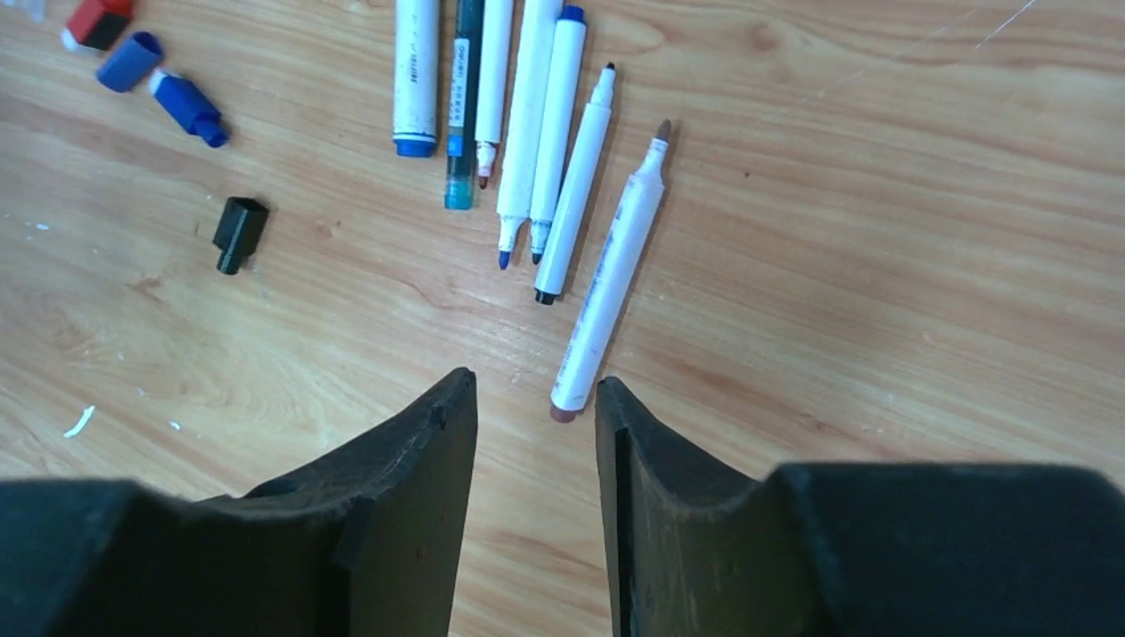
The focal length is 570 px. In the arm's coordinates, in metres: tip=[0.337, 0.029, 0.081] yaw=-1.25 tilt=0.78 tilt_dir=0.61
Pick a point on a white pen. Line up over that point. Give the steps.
White pen: pixel (634, 215)
Where the gripper would land: (585, 344)
Gap right in the picture ≈ 0.018 m
Gap up in the picture ≈ 0.045 m
Picture right, in the arm's axes = (cos(yaw), sin(yaw)) = (cos(-1.25), sin(-1.25)) = (0.315, -0.949)
Picture up, in the arm's axes = (-sin(yaw), cos(yaw)) = (0.949, 0.315)
Move = gap right · picture right + gap up · picture up = 0.018 · (0.315, -0.949) + 0.045 · (0.949, 0.315) = (0.048, -0.003) m
Goal = tip + move = (0.337, 0.029) + (0.048, -0.003) = (0.385, 0.026) m
Distance to move = √(0.048² + (-0.003)²) = 0.048 m
Already lined up (within 0.02 m)? 0.048 ≥ 0.02, so no
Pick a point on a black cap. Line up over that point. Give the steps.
Black cap: pixel (240, 228)
Where the gripper would land: (585, 344)
Gap right in the picture ≈ -0.148 m
Gap up in the picture ≈ 0.043 m
Picture right, in the arm's axes = (cos(yaw), sin(yaw)) = (cos(-1.25), sin(-1.25)) = (0.315, -0.949)
Picture up, in the arm's axes = (-sin(yaw), cos(yaw)) = (0.949, 0.315)
Move = gap right · picture right + gap up · picture up = -0.148 · (0.315, -0.949) + 0.043 · (0.949, 0.315) = (-0.006, 0.154) m
Goal = tip + move = (0.337, 0.029) + (-0.006, 0.154) = (0.331, 0.183) m
Distance to move = √((-0.006)² + 0.154²) = 0.154 m
Already lined up (within 0.02 m)? 0.154 ≥ 0.02, so no
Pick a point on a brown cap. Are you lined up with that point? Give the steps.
Brown cap: pixel (564, 417)
Where the gripper would land: (585, 344)
Gap right in the picture ≈ -0.009 m
Gap up in the picture ≈ -0.030 m
Picture right, in the arm's axes = (cos(yaw), sin(yaw)) = (cos(-1.25), sin(-1.25)) = (0.315, -0.949)
Picture up, in the arm's axes = (-sin(yaw), cos(yaw)) = (0.949, 0.315)
Move = gap right · picture right + gap up · picture up = -0.009 · (0.315, -0.949) + (-0.030) · (0.949, 0.315) = (-0.031, -0.001) m
Goal = tip + move = (0.337, 0.029) + (-0.031, -0.001) = (0.306, 0.028) m
Distance to move = √((-0.031)² + (-0.001)²) = 0.031 m
Lined up (within 0.02 m)? 0.031 ≥ 0.02, so no
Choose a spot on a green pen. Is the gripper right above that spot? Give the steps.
Green pen: pixel (455, 202)
Where the gripper would land: (585, 344)
Gap right in the picture ≈ -0.049 m
Gap up in the picture ≈ 0.051 m
Picture right, in the arm's axes = (cos(yaw), sin(yaw)) = (cos(-1.25), sin(-1.25)) = (0.315, -0.949)
Picture up, in the arm's axes = (-sin(yaw), cos(yaw)) = (0.949, 0.315)
Move = gap right · picture right + gap up · picture up = -0.049 · (0.315, -0.949) + 0.051 · (0.949, 0.315) = (0.033, 0.063) m
Goal = tip + move = (0.337, 0.029) + (0.033, 0.063) = (0.370, 0.092) m
Distance to move = √(0.033² + 0.063²) = 0.071 m
Lined up (within 0.02 m)? 0.071 ≥ 0.02, so no
